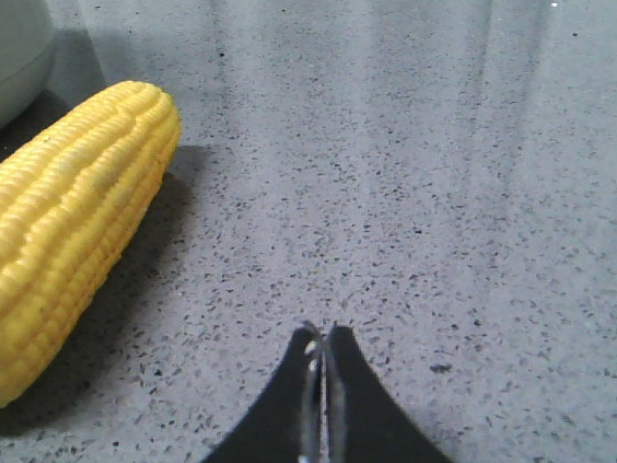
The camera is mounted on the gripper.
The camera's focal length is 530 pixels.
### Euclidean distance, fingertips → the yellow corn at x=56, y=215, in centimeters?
9.4

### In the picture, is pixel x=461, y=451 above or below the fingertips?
below

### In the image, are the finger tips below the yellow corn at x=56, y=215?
yes

